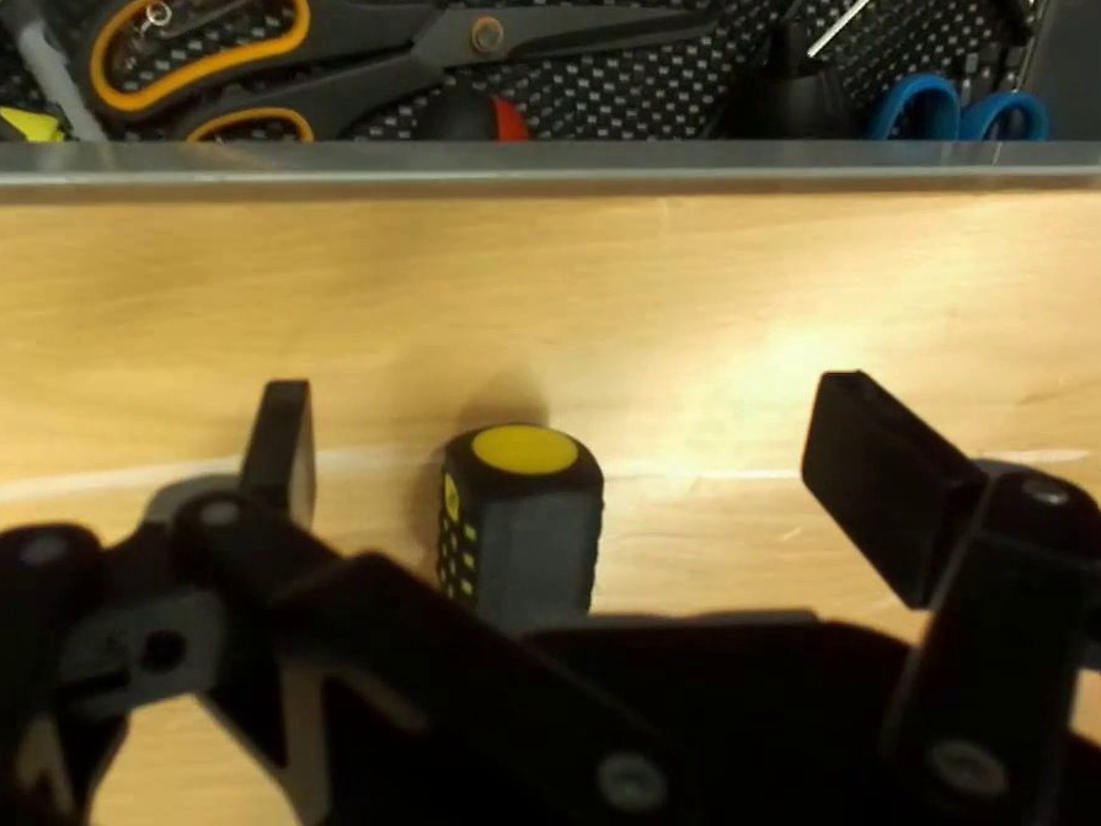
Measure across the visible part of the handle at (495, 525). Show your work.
True span ≈ 3.3 cm
Edge pixels: (438, 521), (600, 534)
Apparent span = √((600 - 438)² + (534 - 521)²) = 163 px
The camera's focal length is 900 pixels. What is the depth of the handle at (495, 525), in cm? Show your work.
Depth = focal length × true span / apparent span = 900 × 3.3 / 163 = 18.2 cm
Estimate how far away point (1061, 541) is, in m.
0.10
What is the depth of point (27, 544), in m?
0.11
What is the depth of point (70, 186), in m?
0.17
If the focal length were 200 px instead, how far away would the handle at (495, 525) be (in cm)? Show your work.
Depth = focal length × true span / apparent span = 200 × 3.3 / 163 = 4.0 cm
